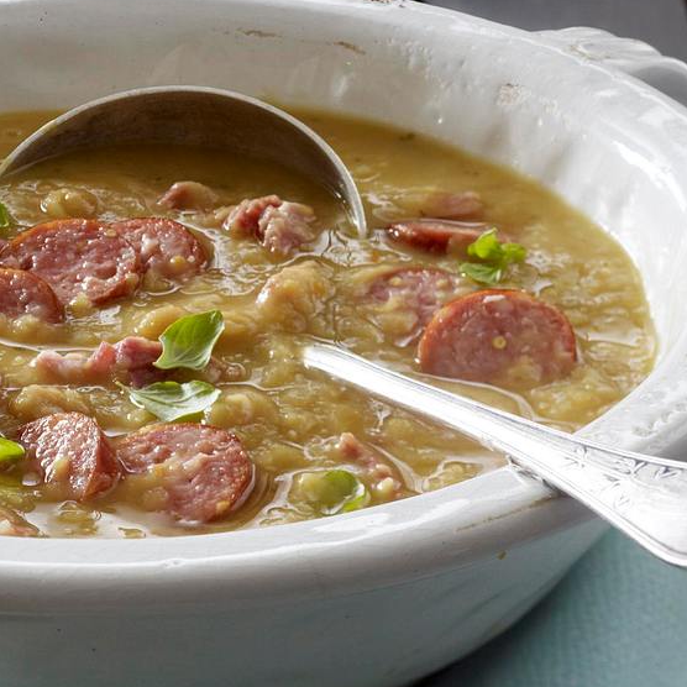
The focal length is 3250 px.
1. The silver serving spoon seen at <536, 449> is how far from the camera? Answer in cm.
65.2
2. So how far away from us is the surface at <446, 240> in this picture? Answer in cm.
77.0
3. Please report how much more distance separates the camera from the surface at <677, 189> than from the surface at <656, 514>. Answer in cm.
12.7
